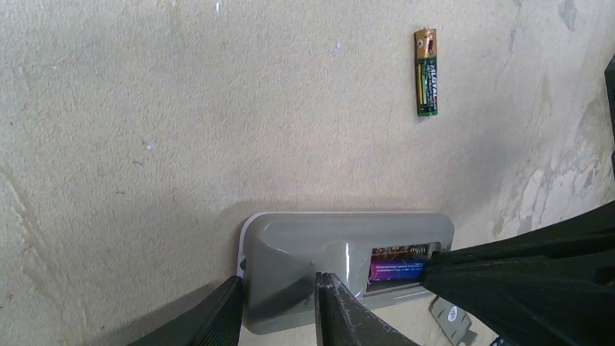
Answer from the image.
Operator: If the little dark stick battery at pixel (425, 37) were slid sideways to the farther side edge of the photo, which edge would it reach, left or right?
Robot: Left
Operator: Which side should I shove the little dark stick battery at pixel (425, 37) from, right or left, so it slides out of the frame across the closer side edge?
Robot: Left
